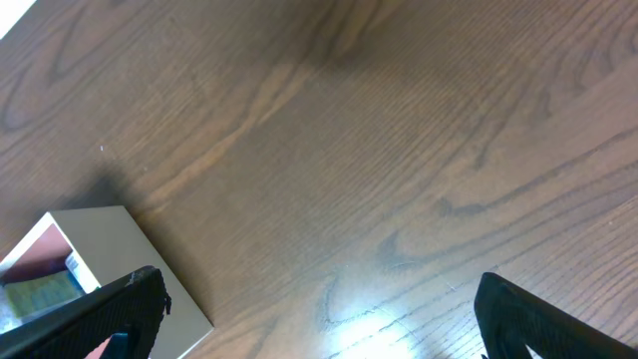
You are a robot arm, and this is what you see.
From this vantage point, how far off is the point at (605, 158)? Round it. 0.29 m
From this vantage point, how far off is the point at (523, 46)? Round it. 0.31 m
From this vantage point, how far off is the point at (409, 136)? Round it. 0.33 m
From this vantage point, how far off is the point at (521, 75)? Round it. 0.31 m
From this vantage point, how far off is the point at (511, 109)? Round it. 0.31 m
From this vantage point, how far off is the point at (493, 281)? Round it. 0.08 m
